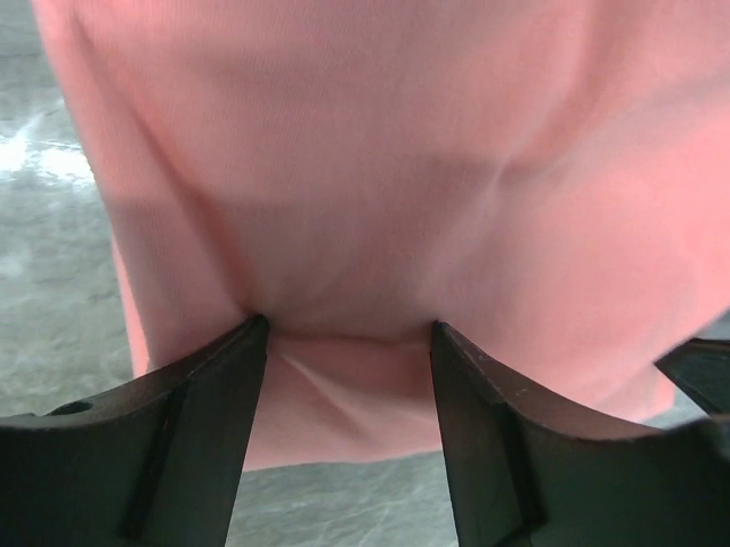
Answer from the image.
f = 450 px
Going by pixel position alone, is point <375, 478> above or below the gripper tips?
Below.

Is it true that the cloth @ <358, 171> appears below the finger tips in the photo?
No.

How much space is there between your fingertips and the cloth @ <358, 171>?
Approximately 5 cm.

